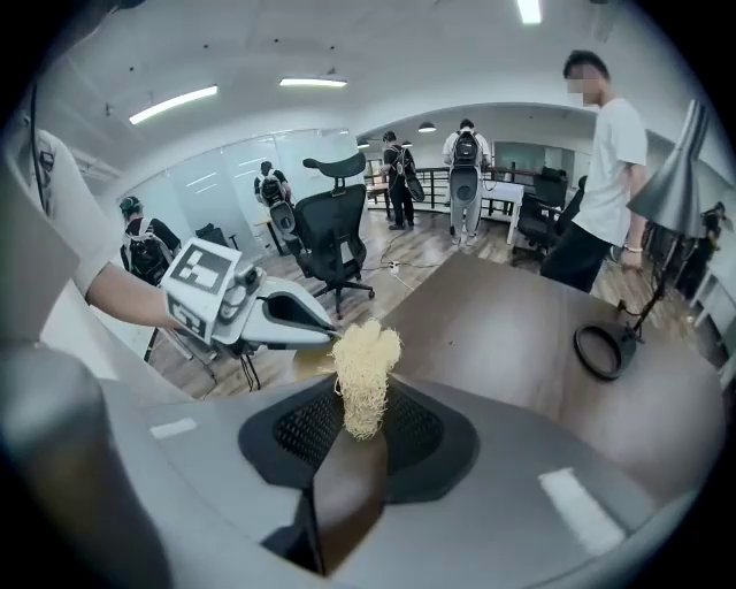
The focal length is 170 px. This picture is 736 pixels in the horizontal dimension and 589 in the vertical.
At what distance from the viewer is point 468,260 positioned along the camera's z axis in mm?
507

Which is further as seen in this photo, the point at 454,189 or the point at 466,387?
the point at 454,189

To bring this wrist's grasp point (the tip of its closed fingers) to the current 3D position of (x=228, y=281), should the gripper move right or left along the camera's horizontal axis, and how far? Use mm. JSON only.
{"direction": "left", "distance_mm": 129}

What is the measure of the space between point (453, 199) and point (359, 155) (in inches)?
57.80

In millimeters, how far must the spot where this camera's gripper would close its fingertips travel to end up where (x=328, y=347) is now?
115

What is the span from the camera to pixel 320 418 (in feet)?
0.24

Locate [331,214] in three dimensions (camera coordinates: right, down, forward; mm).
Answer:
(-213, -467, 1016)

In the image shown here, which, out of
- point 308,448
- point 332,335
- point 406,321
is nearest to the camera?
point 308,448

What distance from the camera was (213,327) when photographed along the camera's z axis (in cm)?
13.2

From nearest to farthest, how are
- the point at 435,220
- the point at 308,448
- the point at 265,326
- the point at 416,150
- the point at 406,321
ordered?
the point at 308,448, the point at 265,326, the point at 406,321, the point at 435,220, the point at 416,150

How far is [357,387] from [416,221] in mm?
3555

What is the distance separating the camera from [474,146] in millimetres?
1314

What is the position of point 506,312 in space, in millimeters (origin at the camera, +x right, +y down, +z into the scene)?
(307, 49, 318)

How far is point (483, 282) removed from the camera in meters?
0.41

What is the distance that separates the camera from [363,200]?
1122 millimetres

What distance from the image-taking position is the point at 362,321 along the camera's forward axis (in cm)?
137.9

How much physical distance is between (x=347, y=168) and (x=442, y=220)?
280.5 centimetres

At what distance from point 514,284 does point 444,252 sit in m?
1.81

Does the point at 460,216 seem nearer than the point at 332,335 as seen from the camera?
No

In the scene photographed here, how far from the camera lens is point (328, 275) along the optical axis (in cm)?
126.5

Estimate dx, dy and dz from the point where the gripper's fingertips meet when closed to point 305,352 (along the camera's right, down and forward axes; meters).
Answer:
(-0.075, 0.032, 0.114)

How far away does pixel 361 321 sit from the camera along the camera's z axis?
1.38m

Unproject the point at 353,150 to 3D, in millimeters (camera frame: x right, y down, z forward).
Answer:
(-308, -3427, 3582)

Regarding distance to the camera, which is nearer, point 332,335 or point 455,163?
point 332,335

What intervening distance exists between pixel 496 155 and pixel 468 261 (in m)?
4.62

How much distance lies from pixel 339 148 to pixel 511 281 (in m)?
4.54

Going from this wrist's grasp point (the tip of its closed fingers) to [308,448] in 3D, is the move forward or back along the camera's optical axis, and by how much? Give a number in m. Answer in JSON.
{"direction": "back", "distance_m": 0.043}
